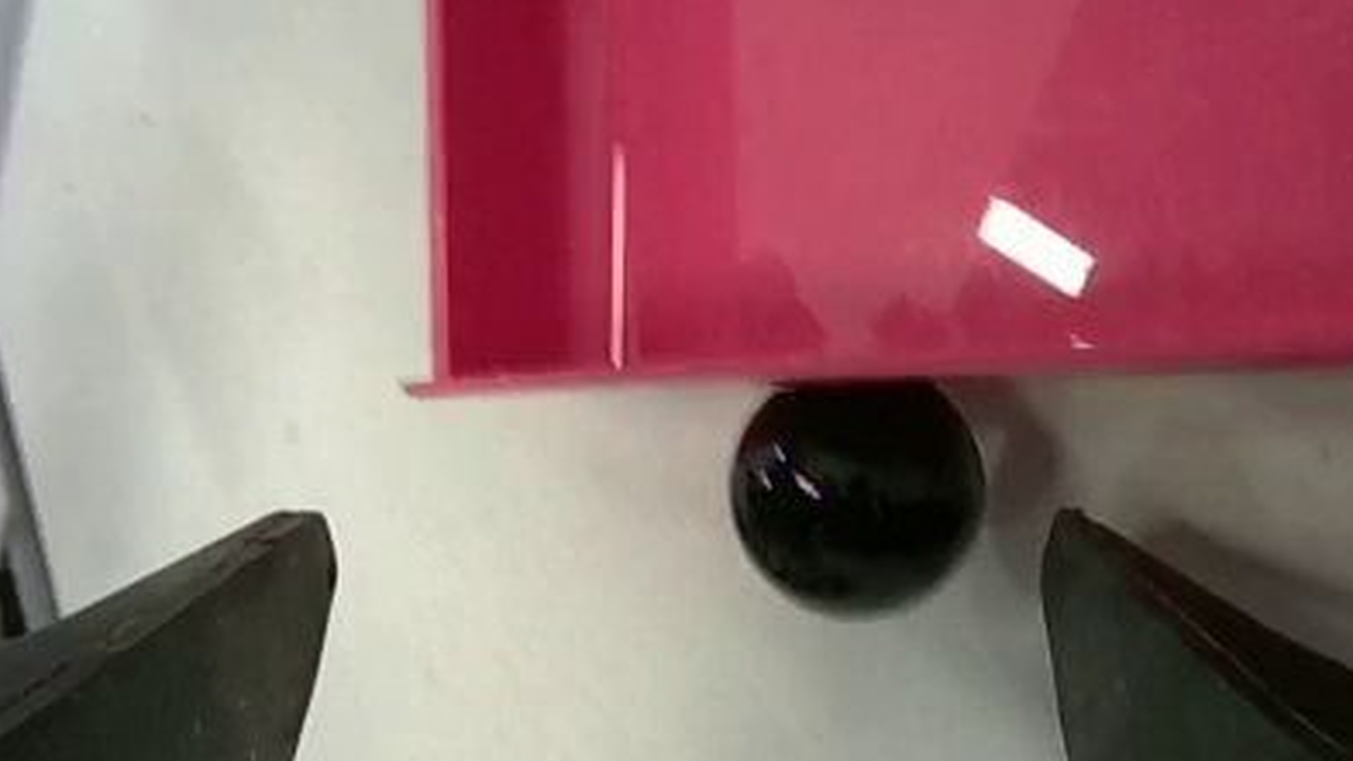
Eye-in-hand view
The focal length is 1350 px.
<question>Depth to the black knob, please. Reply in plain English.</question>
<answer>The depth at the black knob is 15.3 cm.</answer>
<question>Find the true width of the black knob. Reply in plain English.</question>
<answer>In reality, the black knob is 3.0 cm wide.</answer>
